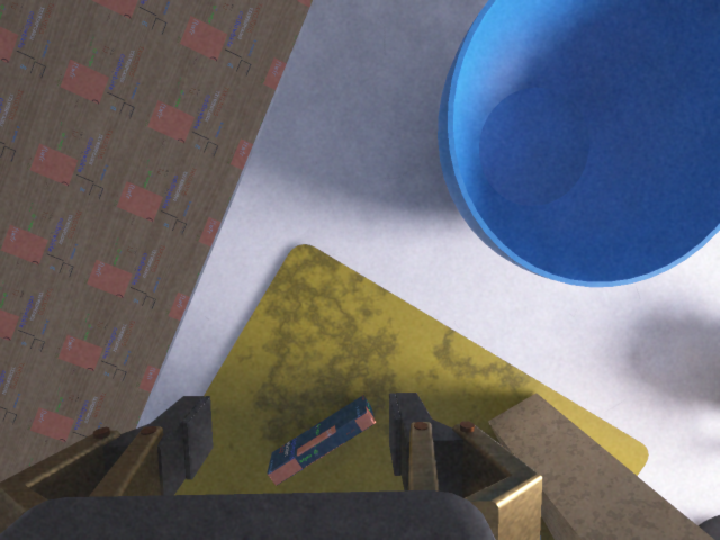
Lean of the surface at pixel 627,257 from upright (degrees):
14°
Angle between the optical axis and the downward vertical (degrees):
9°
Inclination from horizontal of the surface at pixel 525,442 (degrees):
90°
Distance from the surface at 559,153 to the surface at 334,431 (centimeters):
22.4 cm
